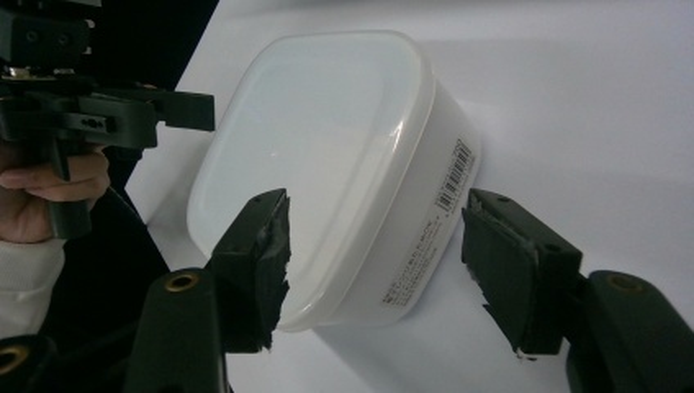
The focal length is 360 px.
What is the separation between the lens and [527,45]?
0.526 ft

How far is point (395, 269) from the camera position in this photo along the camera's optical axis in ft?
0.46

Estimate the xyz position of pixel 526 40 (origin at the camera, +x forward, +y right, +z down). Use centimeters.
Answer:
(16.2, 8.2, -7.1)

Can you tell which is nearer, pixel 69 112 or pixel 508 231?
pixel 508 231

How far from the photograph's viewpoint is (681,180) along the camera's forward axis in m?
0.11

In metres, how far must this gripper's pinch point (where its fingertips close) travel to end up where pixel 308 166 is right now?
0.04

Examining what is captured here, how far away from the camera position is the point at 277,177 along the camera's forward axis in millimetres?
143

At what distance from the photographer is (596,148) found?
13.0 centimetres

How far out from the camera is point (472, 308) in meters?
0.14

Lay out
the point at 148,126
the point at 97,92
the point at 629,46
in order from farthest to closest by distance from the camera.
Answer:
1. the point at 97,92
2. the point at 148,126
3. the point at 629,46

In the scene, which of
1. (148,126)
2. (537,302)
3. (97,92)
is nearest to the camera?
(537,302)

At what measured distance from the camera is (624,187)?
0.395 feet

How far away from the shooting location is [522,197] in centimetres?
14.2

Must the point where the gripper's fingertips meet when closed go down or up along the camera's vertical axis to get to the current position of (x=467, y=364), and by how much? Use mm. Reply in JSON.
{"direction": "down", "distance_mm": 59}

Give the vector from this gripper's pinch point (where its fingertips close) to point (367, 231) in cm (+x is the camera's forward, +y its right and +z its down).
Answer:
(-0.2, -0.2, 0.4)

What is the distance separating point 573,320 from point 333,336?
138mm

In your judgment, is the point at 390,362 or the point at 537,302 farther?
the point at 390,362

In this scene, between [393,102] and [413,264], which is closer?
[393,102]

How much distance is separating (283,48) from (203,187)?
0.08 meters

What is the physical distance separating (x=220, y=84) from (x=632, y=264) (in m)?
0.38

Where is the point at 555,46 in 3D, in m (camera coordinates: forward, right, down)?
(0.151, 0.090, -0.064)

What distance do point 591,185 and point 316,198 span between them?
9.9 cm

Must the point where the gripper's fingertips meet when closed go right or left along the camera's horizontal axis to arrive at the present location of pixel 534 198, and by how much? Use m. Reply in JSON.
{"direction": "right", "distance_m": 0.065}

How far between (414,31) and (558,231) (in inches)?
5.61

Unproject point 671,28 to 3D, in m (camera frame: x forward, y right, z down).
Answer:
(0.126, 0.115, -0.059)

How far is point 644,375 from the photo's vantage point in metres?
0.05

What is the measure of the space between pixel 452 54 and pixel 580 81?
66mm
